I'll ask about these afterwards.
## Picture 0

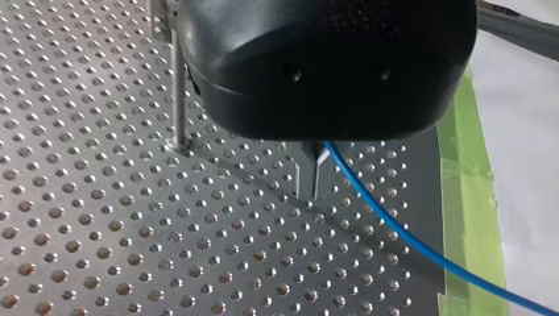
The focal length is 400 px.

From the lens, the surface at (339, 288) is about 0.281 m away.
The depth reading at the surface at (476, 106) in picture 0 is 0.415 m.
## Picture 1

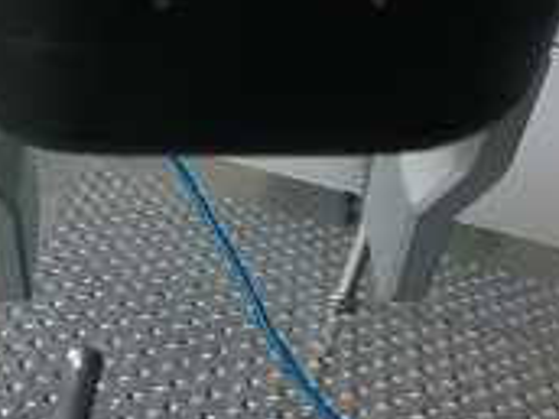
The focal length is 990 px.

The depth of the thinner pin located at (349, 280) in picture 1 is 0.639 m.
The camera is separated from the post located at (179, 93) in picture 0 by 0.270 m.
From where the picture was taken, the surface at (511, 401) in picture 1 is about 0.605 m away.
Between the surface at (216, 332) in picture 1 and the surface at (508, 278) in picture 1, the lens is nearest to the surface at (216, 332) in picture 1.
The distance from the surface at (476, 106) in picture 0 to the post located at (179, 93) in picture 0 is 0.307 m.
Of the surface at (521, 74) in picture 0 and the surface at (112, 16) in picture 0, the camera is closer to the surface at (112, 16) in picture 0.
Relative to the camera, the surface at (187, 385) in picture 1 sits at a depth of 0.532 m.
